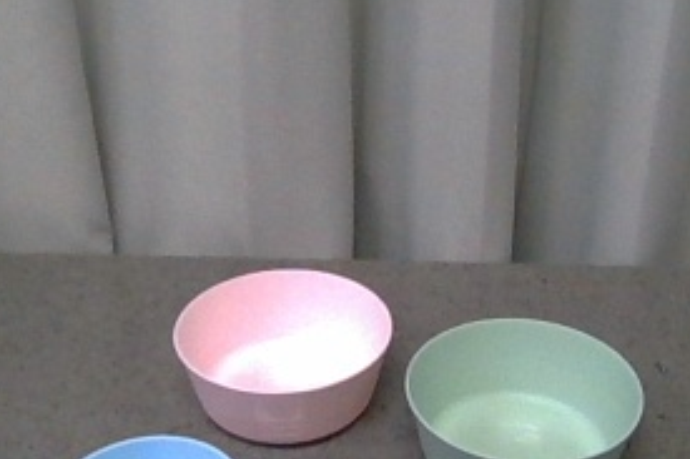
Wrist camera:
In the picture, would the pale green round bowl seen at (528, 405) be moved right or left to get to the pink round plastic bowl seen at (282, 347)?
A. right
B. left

B

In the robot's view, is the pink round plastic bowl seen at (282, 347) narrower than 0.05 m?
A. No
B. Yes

A

